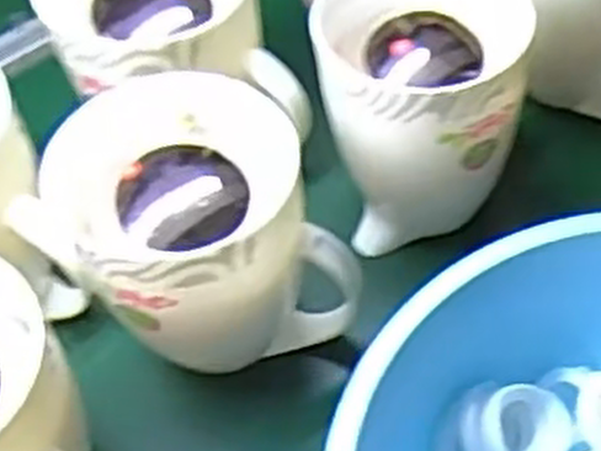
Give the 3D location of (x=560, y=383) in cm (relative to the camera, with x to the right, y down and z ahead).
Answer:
(18.0, 10.9, 65.8)

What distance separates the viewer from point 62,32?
2.489 feet

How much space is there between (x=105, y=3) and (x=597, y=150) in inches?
16.85

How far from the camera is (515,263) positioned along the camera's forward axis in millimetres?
636

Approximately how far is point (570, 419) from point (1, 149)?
0.430m

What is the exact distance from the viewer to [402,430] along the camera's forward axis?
598mm

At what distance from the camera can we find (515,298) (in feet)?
2.112

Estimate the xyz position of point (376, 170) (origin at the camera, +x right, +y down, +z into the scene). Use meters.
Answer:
(0.058, -0.040, 0.739)

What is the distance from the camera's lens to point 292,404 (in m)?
0.784

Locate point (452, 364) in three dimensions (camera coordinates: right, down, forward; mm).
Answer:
(100, 91, 638)

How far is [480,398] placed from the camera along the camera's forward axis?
0.656 m

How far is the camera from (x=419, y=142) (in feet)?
2.275

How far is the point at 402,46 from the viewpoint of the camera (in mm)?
702

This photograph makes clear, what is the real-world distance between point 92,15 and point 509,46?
30.8 cm

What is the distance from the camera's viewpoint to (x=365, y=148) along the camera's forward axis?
72.1 centimetres
